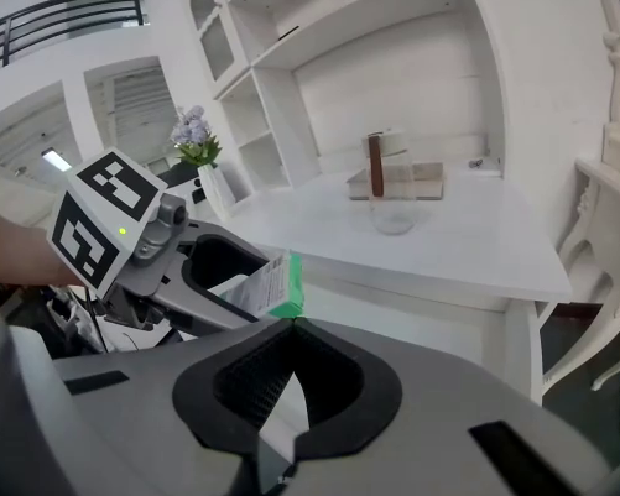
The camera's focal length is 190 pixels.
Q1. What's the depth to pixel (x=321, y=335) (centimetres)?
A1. Approximately 9.1 cm.

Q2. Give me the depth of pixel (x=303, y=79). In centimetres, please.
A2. 62.8 cm.

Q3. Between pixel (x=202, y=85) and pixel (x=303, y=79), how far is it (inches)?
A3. Approximately 32.7 in.

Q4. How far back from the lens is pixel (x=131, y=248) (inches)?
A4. Somewhere near 3.3 in.

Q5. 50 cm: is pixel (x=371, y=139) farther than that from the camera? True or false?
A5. False

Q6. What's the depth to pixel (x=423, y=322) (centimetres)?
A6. The depth is 29.0 cm.

